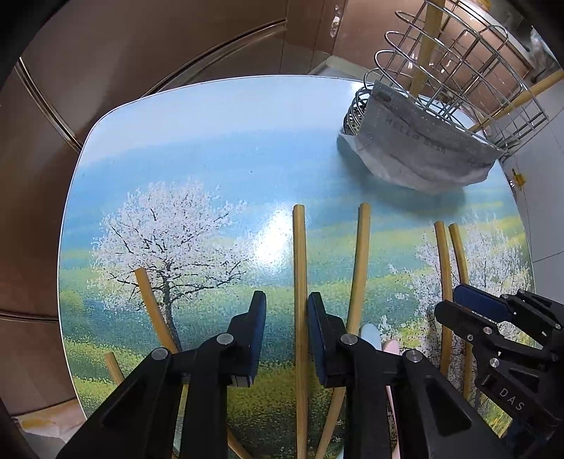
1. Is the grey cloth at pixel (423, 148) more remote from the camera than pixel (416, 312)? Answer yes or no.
no
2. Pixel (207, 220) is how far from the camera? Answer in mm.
About 140 millimetres.
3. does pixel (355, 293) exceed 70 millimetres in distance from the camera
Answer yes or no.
yes
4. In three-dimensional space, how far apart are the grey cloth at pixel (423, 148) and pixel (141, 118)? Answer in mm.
Roughly 251 millimetres.
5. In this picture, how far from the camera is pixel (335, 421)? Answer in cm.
I'd say 10.6 centimetres.
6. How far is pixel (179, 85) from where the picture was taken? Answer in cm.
Pixel (179, 85) sits about 25.5 centimetres away.
